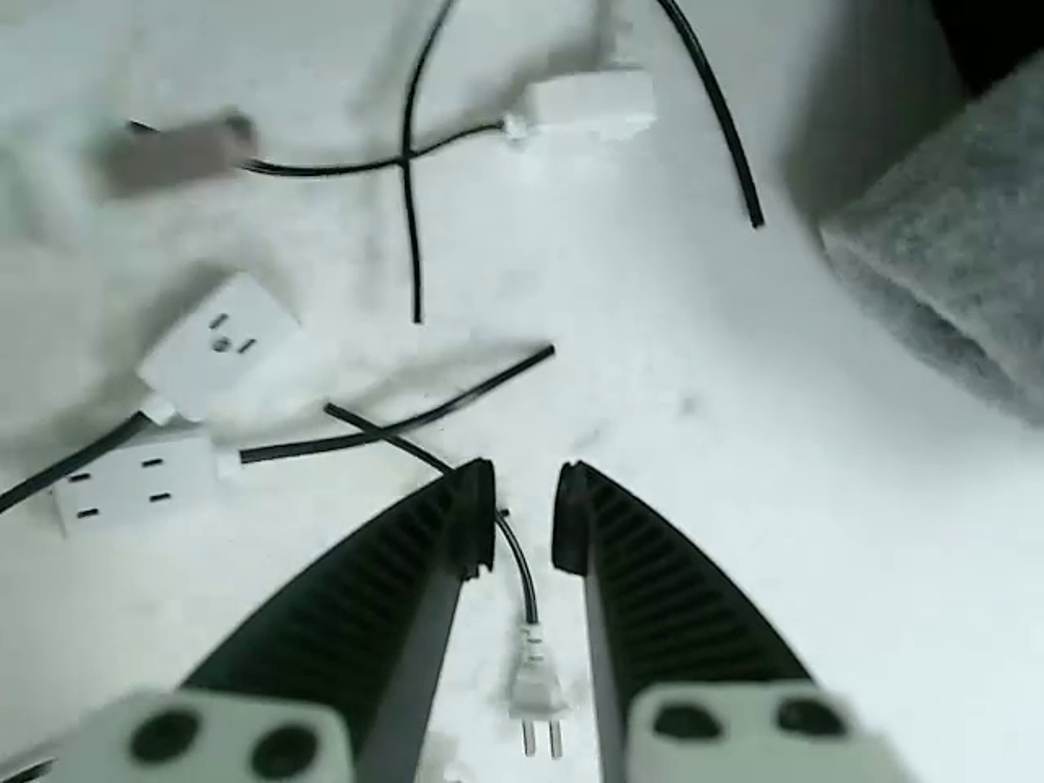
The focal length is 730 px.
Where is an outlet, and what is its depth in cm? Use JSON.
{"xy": [160, 473], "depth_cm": 26.1}
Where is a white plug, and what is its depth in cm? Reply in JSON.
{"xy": [607, 105], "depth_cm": 28.1}
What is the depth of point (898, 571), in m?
0.358
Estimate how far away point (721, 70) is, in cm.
31.7
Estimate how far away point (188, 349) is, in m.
0.260
